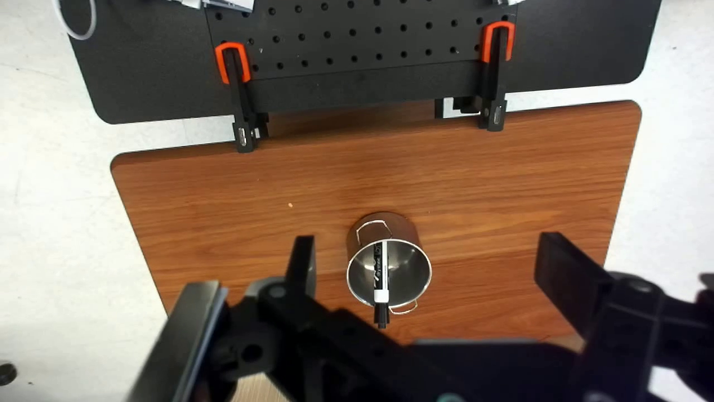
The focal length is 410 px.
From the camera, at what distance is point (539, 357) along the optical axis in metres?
0.09

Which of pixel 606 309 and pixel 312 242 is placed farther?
pixel 312 242

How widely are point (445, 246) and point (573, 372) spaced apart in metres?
0.45

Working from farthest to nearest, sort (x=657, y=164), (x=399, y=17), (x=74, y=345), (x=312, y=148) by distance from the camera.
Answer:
(x=74, y=345) > (x=657, y=164) > (x=312, y=148) > (x=399, y=17)

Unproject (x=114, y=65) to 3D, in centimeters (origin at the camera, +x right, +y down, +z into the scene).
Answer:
(-24.9, -14.0, 41.9)

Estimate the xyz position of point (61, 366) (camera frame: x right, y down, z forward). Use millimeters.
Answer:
(-1157, 641, 1599)

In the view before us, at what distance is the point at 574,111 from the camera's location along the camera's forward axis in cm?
46.2

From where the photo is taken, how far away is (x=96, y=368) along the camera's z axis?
5.299 feet

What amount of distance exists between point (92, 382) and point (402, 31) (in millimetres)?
1894

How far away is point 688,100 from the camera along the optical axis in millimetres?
1241

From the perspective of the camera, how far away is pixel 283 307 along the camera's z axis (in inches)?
4.22

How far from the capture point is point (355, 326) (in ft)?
0.31

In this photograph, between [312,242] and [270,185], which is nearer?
[312,242]

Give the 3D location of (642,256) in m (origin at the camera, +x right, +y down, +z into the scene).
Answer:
(1.056, 0.201, 1.517)

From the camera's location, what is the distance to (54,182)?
1.24 meters

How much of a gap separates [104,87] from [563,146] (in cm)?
51.0

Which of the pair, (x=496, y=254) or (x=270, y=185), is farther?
(x=496, y=254)

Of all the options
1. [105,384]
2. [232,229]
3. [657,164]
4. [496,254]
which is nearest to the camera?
[232,229]

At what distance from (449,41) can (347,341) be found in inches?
15.58

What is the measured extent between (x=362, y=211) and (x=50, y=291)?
4.738 feet

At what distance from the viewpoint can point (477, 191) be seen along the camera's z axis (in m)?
0.50

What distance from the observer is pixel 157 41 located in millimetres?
409

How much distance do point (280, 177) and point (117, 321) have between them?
54.47 inches
